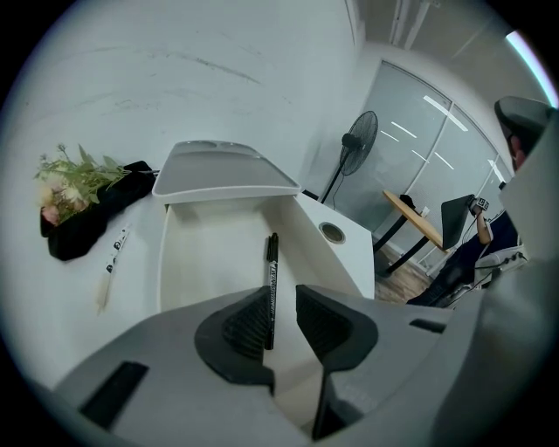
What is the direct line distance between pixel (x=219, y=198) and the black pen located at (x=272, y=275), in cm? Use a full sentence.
As the crow flies, pixel (x=219, y=198) to the black pen located at (x=272, y=275) is 10.9 cm.
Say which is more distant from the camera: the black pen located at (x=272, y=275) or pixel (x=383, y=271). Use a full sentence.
Depth comparison of the black pen located at (x=272, y=275) and pixel (x=383, y=271): the farther is pixel (x=383, y=271).
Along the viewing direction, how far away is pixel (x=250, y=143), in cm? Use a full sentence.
The z-distance from the camera to pixel (x=250, y=143) is 57.8 cm.
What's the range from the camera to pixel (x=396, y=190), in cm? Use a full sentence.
The distance from the camera to pixel (x=396, y=190) is 152.1 cm.
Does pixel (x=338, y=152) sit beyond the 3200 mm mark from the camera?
no
